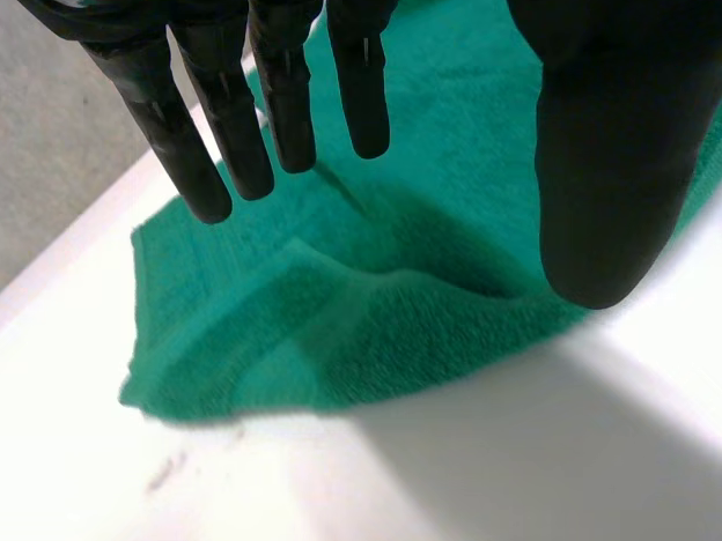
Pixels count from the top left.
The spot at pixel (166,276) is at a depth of 352 mm.
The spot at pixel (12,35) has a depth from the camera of 564 mm.
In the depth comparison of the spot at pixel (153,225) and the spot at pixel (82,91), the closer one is the spot at pixel (153,225).
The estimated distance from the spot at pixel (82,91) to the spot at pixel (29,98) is 63 mm.
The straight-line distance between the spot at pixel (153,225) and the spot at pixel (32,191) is 353 mm.
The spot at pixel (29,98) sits 596 mm from the camera.
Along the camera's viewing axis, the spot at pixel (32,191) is 637 mm out.
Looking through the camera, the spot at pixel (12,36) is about 564 mm away.
